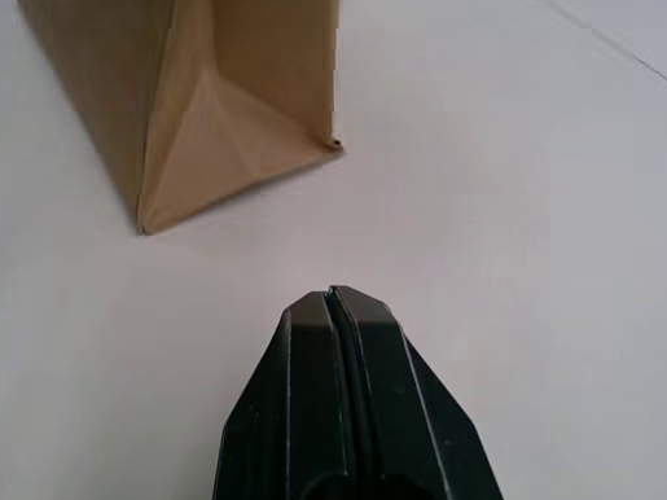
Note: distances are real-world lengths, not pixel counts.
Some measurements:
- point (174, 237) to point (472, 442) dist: 145 millimeters.
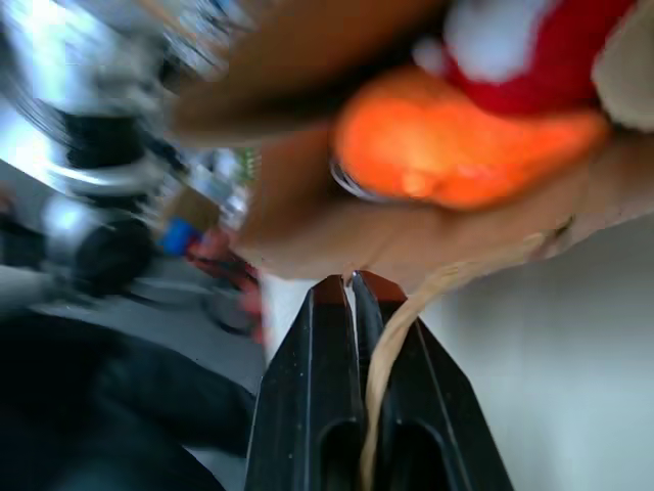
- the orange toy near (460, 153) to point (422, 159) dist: 13 millimeters.
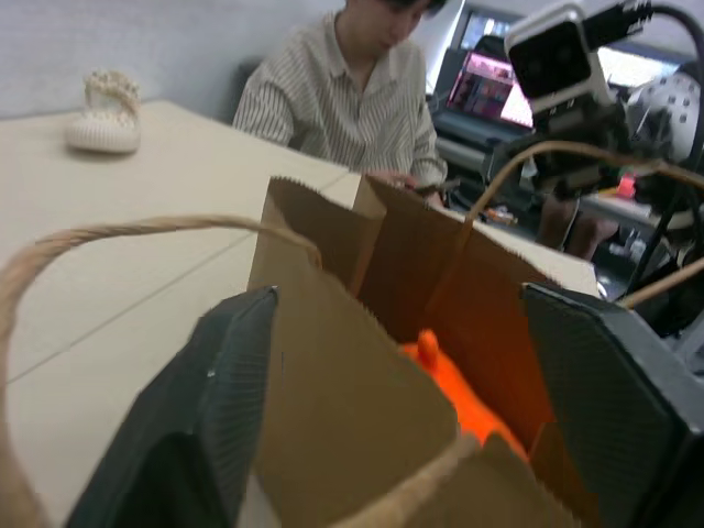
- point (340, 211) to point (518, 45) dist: 163 millimeters.
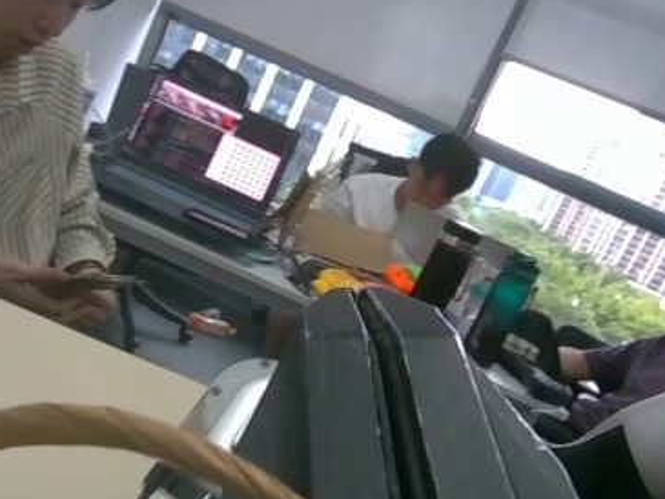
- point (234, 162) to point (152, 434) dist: 1564 millimeters.
